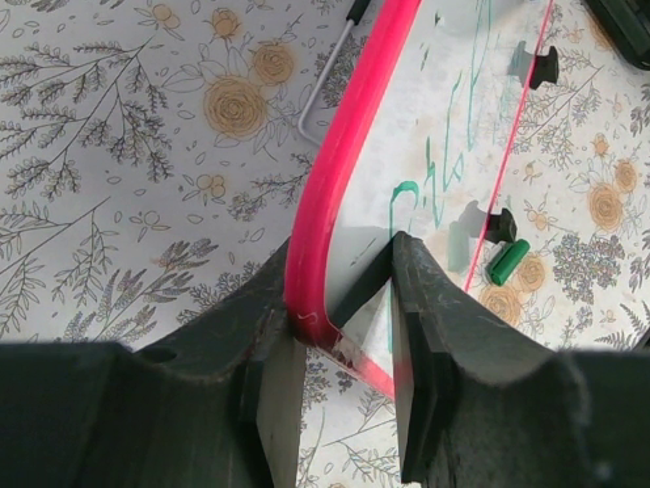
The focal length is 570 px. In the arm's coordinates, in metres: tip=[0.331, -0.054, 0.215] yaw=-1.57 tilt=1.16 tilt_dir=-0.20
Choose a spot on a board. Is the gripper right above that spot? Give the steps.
Board: pixel (413, 154)
Going straight down, the gripper lands at: (356, 250)
Offset right in the picture ≈ 0.006 m
Offset up in the picture ≈ 0.022 m
Picture right, in the arm's axes = (cos(yaw), sin(yaw)) = (cos(-1.57), sin(-1.57)) = (0.001, -1.000)
Picture up, in the arm's axes = (-sin(yaw), cos(yaw)) = (1.000, 0.001)
Move = offset right * picture right + offset up * picture up = 0.006 * (0.001, -1.000) + 0.022 * (1.000, 0.001) = (0.022, -0.006) m
New position = tip + move = (0.331, -0.054) + (0.022, -0.006) = (0.353, -0.060) m
Distance to move = sqrt(0.022^2 + (-0.006)^2) = 0.023 m
Lined up (within 0.02 m)? 0.023 >= 0.02, so no
